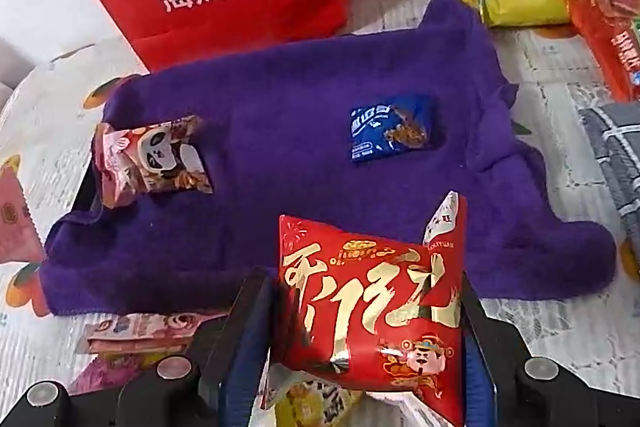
### Which is the closer of the two, the puffy red foil pack at pixel (367, 314) or the purple towel at pixel (273, 141)? Answer in a sentence.
The puffy red foil pack is closer to the camera.

### Give an estimate of the distance between the blue cookie pack at pixel (395, 125) and the purple towel at pixel (273, 141). Report lengths in inches. Answer in a sentence.
The distance is about 3.8 inches.

